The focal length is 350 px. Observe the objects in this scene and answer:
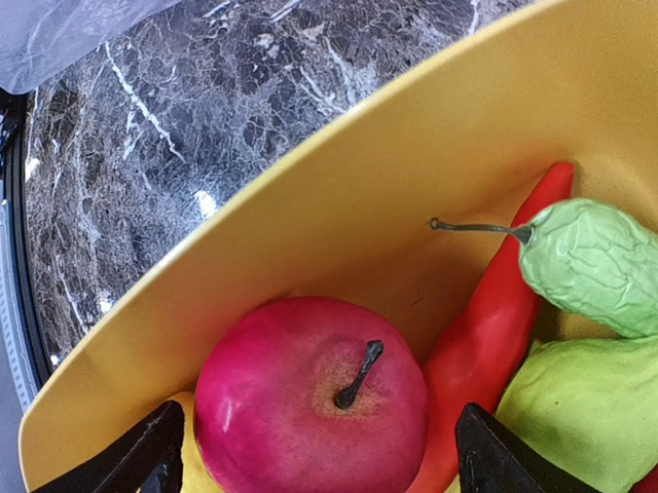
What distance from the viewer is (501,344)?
0.112m

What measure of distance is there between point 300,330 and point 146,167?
0.669ft

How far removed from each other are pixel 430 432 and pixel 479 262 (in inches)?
2.86

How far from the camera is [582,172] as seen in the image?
124mm

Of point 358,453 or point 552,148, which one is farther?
point 552,148

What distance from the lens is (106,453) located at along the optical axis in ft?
0.198

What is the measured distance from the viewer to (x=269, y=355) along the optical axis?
84 millimetres

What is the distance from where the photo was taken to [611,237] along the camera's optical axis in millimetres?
80

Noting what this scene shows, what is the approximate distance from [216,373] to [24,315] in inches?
14.74

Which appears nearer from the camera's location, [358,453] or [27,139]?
[358,453]

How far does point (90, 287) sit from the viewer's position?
246 millimetres

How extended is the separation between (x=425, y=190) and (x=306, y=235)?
3.4cm

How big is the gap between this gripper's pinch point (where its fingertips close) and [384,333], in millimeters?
33

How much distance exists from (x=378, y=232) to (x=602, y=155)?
0.113 metres

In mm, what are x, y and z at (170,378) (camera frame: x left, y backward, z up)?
(57, -119, -50)

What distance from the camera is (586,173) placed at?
0.406 ft

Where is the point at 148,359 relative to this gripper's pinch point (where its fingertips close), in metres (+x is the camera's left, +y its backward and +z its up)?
(0.052, -0.001, 0.018)

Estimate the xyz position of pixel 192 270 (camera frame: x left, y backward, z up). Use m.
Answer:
(0.025, -0.067, -0.005)

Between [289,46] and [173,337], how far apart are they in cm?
19.0

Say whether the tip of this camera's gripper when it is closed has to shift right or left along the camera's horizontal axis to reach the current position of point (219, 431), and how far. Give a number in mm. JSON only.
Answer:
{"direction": "left", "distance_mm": 25}

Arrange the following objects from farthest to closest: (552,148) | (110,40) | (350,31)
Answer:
(110,40) > (350,31) > (552,148)

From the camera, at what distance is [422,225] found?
0.358 ft

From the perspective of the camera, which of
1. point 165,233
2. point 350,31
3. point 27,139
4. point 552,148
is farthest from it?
point 27,139

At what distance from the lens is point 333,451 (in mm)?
76

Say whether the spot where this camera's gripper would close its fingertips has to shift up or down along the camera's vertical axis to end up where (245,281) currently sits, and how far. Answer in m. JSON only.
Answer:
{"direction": "up", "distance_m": 0.044}

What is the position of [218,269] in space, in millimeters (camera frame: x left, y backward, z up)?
(21, -71, -5)

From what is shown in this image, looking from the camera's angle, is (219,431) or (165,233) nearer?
(219,431)
